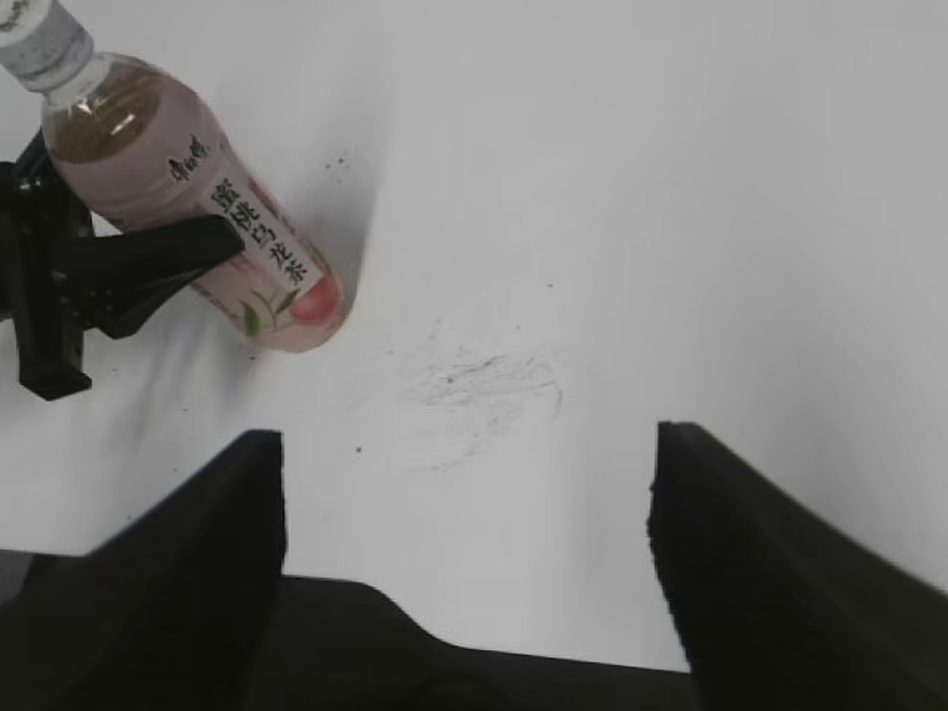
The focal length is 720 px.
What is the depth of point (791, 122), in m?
0.410
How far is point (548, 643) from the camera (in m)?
0.330
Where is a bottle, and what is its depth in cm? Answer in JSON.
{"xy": [137, 144], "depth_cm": 28.0}
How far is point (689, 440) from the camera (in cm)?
10.9
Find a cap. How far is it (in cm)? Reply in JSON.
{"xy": [45, 45], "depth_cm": 25.0}
